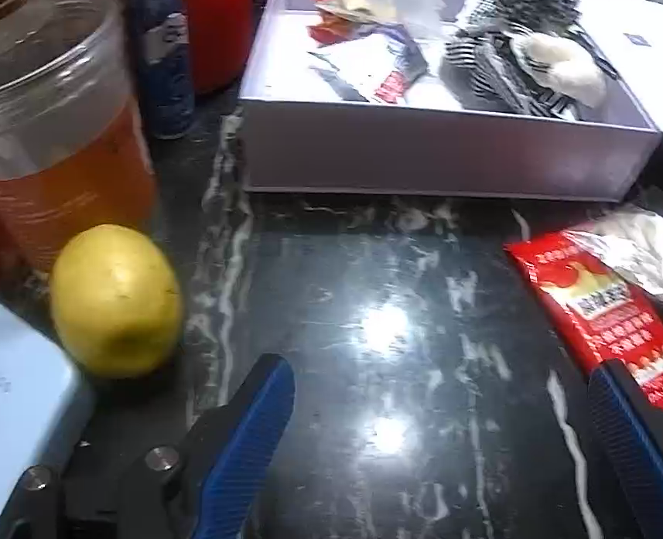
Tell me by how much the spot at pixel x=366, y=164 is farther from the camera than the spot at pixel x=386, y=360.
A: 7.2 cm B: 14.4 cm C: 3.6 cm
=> C
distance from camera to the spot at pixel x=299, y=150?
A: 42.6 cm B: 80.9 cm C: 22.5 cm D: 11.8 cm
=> C
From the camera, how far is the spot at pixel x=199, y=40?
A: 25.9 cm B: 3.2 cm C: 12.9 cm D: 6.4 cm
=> A
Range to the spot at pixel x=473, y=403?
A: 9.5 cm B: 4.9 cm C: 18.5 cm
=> C
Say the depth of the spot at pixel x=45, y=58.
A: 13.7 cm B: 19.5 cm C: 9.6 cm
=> A
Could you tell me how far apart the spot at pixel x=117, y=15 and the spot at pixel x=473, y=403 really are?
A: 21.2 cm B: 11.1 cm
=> A
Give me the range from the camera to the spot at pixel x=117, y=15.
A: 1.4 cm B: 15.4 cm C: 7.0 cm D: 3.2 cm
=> B
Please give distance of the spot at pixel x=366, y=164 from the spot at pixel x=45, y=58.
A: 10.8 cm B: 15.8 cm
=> B
